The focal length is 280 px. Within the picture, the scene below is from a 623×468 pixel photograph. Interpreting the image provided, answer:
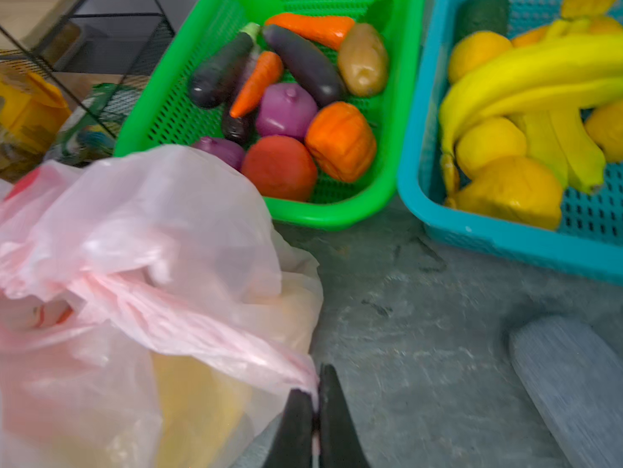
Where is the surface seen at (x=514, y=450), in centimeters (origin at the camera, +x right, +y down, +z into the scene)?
(14.8, 14.7, 21.4)

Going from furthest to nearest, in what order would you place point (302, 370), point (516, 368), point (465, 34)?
point (465, 34) > point (516, 368) > point (302, 370)

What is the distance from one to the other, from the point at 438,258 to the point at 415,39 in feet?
0.626

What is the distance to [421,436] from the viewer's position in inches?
8.90

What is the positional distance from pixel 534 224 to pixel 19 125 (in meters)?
0.558

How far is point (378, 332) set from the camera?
0.258 meters

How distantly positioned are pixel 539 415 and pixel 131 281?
0.936 ft

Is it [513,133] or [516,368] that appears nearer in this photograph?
[516,368]

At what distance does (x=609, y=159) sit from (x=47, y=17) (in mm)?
520

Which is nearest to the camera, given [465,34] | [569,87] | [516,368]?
[516,368]

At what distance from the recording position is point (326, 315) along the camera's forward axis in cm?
27.1

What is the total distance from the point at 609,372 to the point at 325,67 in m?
0.347

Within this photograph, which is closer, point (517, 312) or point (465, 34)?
point (517, 312)

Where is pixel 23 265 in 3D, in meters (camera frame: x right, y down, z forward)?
(-0.095, 0.010, 0.095)

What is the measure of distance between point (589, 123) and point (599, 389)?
0.734ft

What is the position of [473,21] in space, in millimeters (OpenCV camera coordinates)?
(179, -219, 300)

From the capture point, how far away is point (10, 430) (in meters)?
0.093

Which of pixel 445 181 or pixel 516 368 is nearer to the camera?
pixel 516 368

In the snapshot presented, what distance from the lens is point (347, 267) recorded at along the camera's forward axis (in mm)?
284

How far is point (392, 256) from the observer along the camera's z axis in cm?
28.1

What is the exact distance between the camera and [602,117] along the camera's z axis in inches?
10.12

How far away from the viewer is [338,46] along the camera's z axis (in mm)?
373

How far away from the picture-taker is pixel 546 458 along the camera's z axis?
0.687ft
